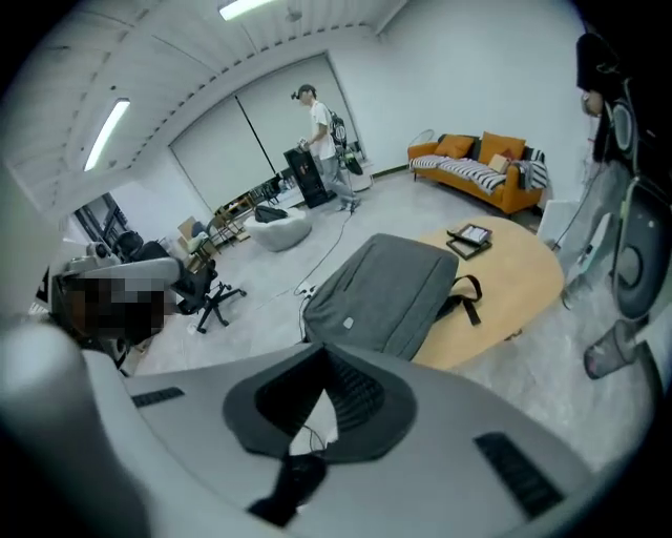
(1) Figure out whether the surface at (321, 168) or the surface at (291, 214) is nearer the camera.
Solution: surface at (291, 214)
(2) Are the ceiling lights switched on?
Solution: Yes, the ceiling lights are glowing.
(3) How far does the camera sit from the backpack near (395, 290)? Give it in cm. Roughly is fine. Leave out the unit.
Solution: 33
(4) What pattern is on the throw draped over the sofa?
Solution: Black and white stripes
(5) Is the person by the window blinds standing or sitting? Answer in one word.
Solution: Standing
